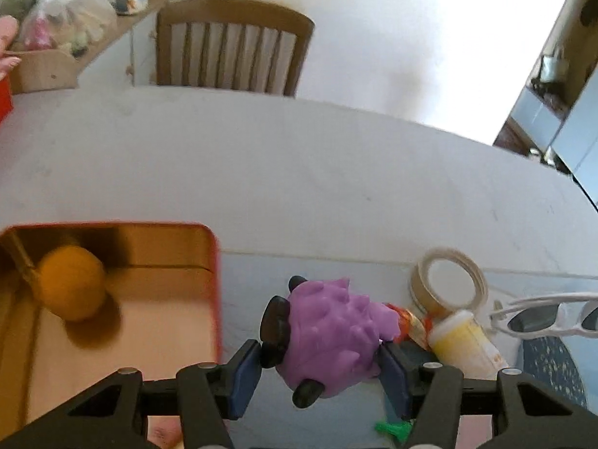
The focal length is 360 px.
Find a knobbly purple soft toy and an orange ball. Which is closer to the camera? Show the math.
Knobbly purple soft toy: at (338, 328), depth ≈ 13.9 cm
Orange ball: at (71, 277), depth ≈ 20.2 cm
Comparison: 13.9 < 20.2
Answer: knobbly purple soft toy
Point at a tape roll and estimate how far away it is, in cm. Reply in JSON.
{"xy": [426, 297], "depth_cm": 31.2}
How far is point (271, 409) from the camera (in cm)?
23.7
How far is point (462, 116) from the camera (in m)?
1.25
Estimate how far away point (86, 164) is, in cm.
34.3
